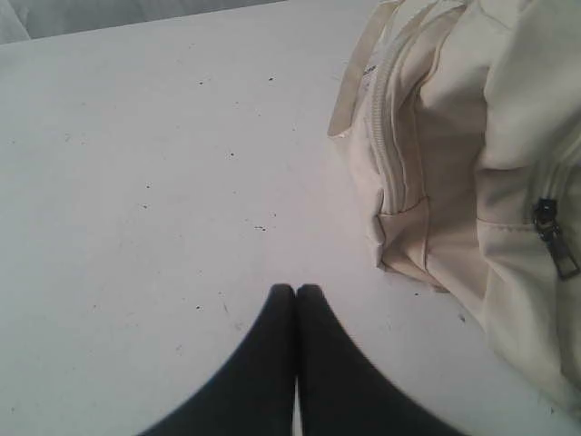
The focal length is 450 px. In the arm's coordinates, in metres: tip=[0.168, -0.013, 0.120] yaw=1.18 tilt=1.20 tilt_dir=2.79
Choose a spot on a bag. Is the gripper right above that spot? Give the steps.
Bag: at (463, 154)
Where the gripper would land: below the image
Offset right in the image ~ 0.079 m
Offset up in the image ~ 0.105 m
Image right, in the arm's axes = (cos(yaw), sin(yaw)) = (cos(1.18), sin(1.18)) = (0.381, 0.925)
Image up, in the arm's axes = (-sin(yaw), cos(yaw)) = (-0.925, 0.381)
Move = offset right * image right + offset up * image up = 0.079 * (0.381, 0.925) + 0.105 * (-0.925, 0.381) = (-0.067, 0.113) m
Target = tip + move = (0.168, -0.013) + (-0.067, 0.113) = (0.101, 0.100) m
Length of the move = sqrt((-0.067)**2 + 0.113**2) = 0.131 m
Lined up (within 0.02 m)? 0.131 >= 0.02, so no
